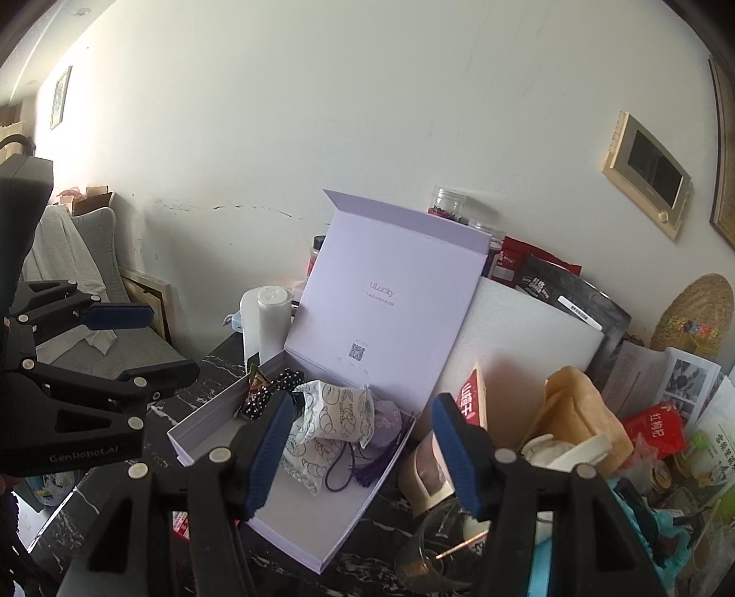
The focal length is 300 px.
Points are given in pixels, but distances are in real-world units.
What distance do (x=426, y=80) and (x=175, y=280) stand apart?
88.2 cm

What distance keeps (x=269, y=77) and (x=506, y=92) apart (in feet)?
1.598

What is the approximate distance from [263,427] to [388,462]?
306 millimetres

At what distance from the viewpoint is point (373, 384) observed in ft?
1.259

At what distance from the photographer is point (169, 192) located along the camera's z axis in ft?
2.220

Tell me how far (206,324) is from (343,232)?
64.2 cm

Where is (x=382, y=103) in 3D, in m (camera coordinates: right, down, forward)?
(0.031, -0.372, 0.471)

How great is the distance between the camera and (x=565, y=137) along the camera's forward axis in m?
0.395

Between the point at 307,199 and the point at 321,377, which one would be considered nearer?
the point at 321,377

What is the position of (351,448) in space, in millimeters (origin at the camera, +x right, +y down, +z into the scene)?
(-20, 187, 334)

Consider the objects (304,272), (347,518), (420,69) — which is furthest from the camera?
(304,272)

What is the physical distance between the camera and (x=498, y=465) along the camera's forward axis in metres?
0.068

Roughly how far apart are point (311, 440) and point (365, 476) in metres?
0.085

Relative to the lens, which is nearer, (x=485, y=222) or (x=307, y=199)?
(x=485, y=222)

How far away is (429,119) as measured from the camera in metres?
0.462

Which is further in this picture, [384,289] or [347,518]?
[384,289]

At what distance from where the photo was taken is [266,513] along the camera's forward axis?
252mm

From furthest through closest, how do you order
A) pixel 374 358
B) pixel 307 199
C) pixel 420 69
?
pixel 307 199 > pixel 420 69 > pixel 374 358

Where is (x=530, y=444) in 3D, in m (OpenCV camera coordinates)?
(0.161, 0.138, 0.229)

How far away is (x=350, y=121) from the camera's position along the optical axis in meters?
0.501

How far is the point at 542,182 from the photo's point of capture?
0.443 metres

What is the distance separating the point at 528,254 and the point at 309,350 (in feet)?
1.300

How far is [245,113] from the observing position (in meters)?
0.539
